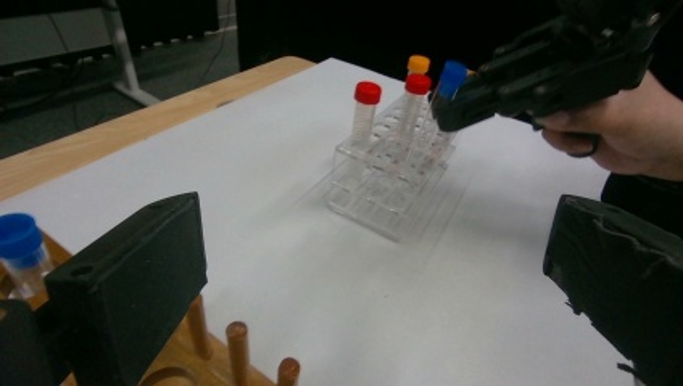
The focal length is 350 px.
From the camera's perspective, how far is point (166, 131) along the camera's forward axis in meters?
0.417

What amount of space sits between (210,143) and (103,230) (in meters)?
0.153

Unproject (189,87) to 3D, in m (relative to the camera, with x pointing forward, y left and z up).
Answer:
(1.854, 0.810, 0.565)

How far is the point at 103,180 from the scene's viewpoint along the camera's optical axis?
0.338 meters

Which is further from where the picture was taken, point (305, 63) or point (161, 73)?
point (161, 73)

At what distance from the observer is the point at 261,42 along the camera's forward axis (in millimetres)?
1473

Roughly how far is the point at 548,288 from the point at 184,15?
8.500 ft

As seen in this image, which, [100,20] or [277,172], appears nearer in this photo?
[277,172]

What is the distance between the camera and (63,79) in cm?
174.9

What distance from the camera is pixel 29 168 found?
1.205ft

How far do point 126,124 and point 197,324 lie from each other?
370mm

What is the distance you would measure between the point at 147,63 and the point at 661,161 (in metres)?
2.358

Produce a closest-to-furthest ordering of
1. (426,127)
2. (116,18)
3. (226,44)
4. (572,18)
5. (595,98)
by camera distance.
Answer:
(595,98) < (572,18) < (426,127) < (116,18) < (226,44)

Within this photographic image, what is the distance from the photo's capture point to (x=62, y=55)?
179.5cm

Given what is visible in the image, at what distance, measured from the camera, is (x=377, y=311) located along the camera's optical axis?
267 mm

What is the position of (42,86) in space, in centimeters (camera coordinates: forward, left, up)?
(167.1, 143.9, 51.9)

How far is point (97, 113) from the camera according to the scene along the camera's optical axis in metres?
1.556
